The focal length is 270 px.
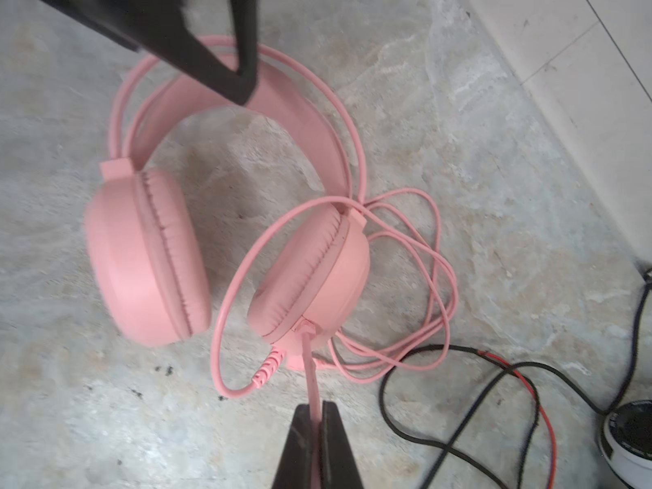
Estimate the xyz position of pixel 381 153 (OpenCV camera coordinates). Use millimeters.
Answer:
(58, -88, 298)

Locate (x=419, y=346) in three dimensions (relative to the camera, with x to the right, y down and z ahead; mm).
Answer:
(93, 97, 271)

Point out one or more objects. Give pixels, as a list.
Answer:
- pink cable (267, 369)
- black cable (380, 397)
- headband (299, 114)
- red wire (545, 417)

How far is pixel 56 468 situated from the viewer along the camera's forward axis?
0.178 metres

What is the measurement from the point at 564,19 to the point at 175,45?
0.446 m

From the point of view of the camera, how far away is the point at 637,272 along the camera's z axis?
1.236 ft

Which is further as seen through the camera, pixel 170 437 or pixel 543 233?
pixel 543 233

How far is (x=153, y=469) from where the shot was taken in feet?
0.635

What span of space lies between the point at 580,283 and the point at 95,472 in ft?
1.697

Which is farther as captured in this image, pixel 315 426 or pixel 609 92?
pixel 609 92

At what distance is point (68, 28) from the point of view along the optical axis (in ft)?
0.772

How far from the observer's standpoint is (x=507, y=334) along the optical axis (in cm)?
30.2

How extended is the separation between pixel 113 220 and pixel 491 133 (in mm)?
387

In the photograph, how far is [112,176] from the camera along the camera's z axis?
0.154 m

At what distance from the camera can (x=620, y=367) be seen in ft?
1.114

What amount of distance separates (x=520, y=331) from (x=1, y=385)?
464 millimetres

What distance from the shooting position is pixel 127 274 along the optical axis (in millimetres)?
132

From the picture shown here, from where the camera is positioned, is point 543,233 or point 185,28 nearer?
point 185,28
